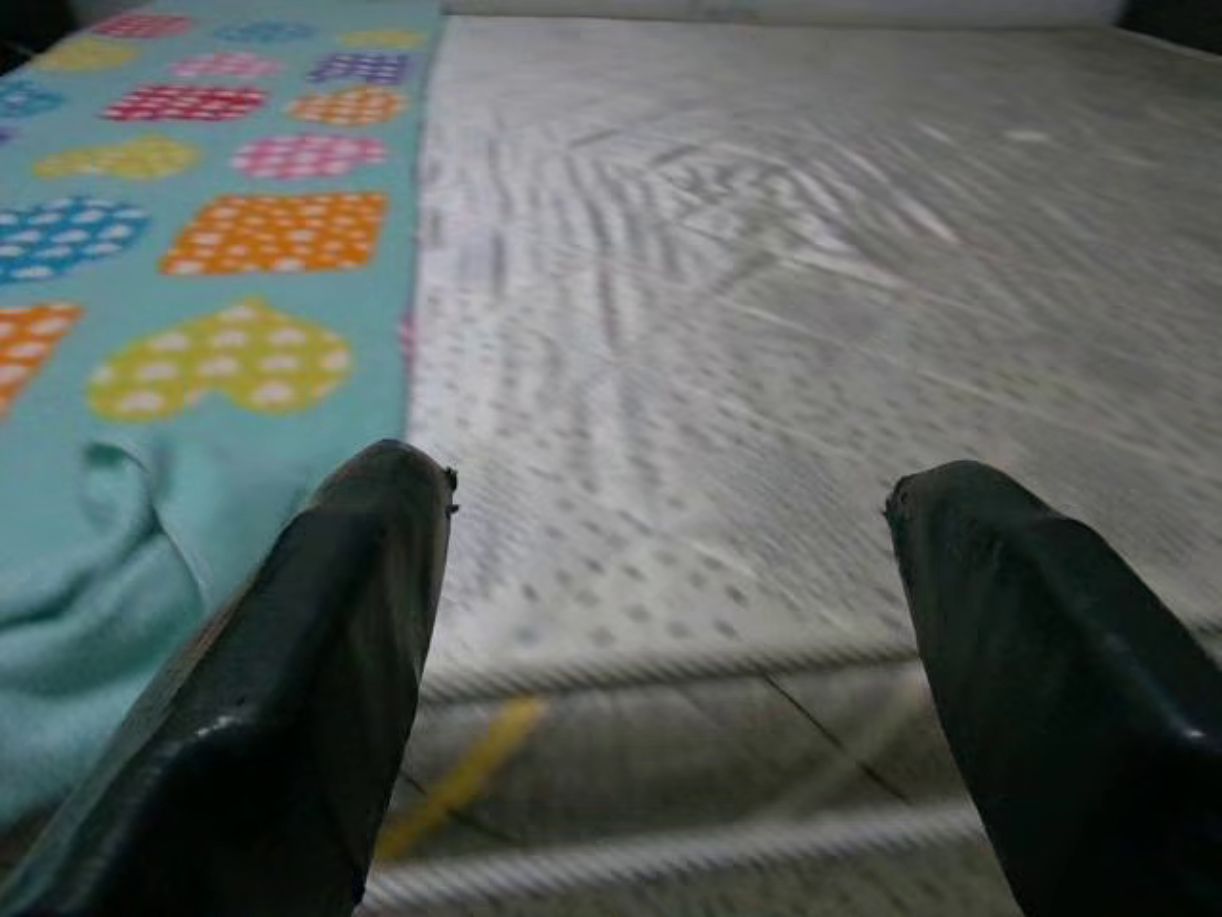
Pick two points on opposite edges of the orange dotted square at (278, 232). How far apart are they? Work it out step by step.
Real size: about 14.1 cm
Edges: (177, 235), (378, 231)
Size in pixels = sqrt((378 - 177)^2 + (235 - 231)^2) = 201 px
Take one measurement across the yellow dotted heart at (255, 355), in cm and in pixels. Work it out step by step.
Real size: about 13.1 cm
Edges: (100, 365), (349, 350)
Size in pixels = sqrt((349 - 100)^2 + (365 - 350)^2) = 249 px
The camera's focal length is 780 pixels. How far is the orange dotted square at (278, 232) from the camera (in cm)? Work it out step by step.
Depth = focal length * real size / size in pixels = 780 * 14.1 / 201 = 54.7 cm
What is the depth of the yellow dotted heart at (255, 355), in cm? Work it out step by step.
Depth = focal length * real size / size in pixels = 780 * 13.1 / 249 = 41.0 cm
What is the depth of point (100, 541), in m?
0.270
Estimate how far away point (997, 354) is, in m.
0.474
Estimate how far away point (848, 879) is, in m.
0.328
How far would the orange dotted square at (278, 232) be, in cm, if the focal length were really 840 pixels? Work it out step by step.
Depth = focal length * real size / size in pixels = 840 * 14.1 / 201 = 58.9 cm
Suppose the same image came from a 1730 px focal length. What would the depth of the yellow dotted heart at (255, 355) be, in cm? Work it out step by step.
Depth = focal length * real size / size in pixels = 1730 * 13.1 / 249 = 91.0 cm
